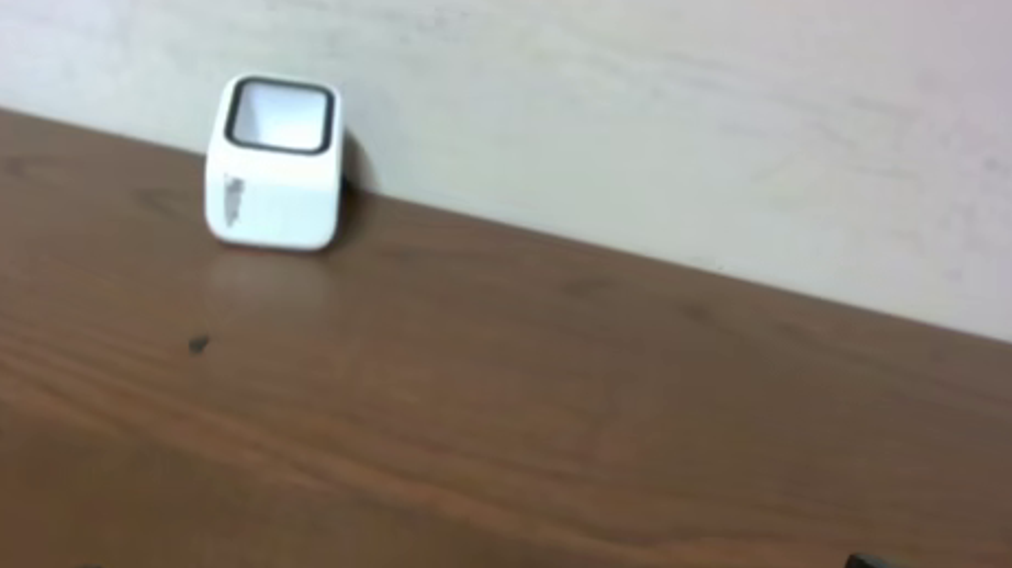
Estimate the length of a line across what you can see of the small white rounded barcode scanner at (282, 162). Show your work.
Actual size: about 8.6 cm
Edges: (207, 155), (340, 169)
Size in the image = sqrt((340 - 207)^2 + (169 - 155)^2) = 134 px
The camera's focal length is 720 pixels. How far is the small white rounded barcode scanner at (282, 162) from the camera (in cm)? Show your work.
Depth = focal length * actual size / size in the image = 720 * 8.6 / 134 = 46.2 cm
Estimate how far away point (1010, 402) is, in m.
0.483
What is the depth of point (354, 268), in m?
0.487
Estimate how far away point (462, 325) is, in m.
0.450
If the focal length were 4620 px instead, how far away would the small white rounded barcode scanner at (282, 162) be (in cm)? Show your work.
Depth = focal length * actual size / size in the image = 4620 * 8.6 / 134 = 296.5 cm
